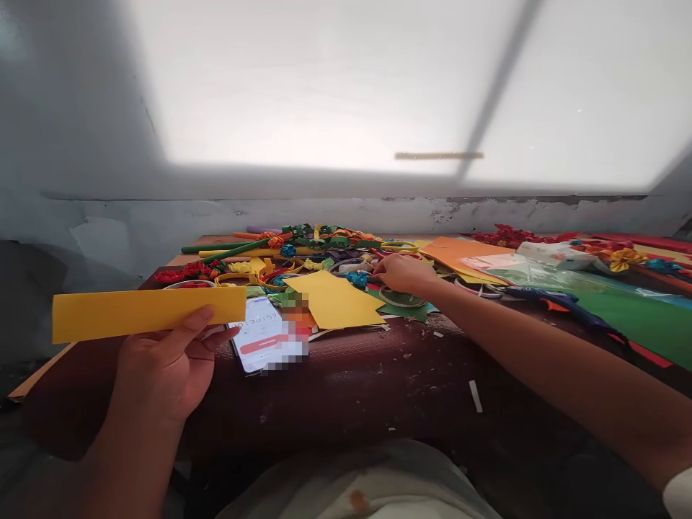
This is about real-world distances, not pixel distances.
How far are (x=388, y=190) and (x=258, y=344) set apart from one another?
0.73 meters

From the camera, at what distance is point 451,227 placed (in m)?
0.94

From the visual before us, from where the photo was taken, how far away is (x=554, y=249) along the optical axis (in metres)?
0.63

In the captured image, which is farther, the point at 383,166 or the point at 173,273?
the point at 383,166

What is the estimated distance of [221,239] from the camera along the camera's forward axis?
640 mm

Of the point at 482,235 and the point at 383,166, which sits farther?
the point at 482,235

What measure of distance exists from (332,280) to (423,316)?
166mm

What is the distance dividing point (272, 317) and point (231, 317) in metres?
0.09

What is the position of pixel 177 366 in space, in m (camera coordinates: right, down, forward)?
(-0.140, 0.118, 0.175)

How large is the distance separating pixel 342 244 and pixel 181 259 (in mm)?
384

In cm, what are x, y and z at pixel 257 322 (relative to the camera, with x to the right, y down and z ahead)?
(-12.3, 11.4, 30.1)

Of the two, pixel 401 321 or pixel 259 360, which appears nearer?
pixel 259 360

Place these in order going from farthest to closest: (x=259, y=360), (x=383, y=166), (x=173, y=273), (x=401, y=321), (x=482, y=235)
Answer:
(x=482, y=235) → (x=383, y=166) → (x=173, y=273) → (x=401, y=321) → (x=259, y=360)

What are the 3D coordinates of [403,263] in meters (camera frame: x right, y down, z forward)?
(0.089, 0.009, 0.371)

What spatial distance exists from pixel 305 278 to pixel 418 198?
0.63 metres

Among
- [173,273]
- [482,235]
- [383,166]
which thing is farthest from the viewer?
[482,235]

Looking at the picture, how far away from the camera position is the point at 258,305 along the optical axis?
337 mm

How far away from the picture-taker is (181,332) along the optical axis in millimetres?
188

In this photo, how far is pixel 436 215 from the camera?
0.89m

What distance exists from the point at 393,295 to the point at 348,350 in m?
0.17

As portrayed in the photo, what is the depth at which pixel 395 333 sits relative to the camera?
31.8 cm

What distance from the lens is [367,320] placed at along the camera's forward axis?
1.092 feet

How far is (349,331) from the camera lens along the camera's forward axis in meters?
0.31
